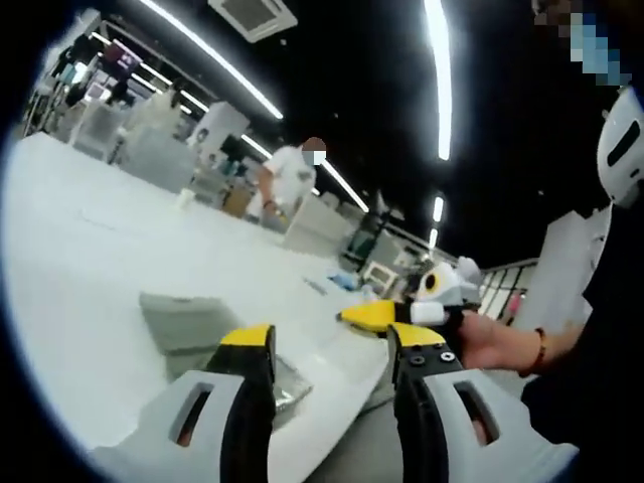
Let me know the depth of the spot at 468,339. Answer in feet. 0.6 ft
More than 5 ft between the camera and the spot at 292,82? yes
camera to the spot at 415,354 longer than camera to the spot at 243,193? no
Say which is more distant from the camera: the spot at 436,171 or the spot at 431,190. the spot at 431,190
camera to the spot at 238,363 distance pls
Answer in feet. 0.2 ft
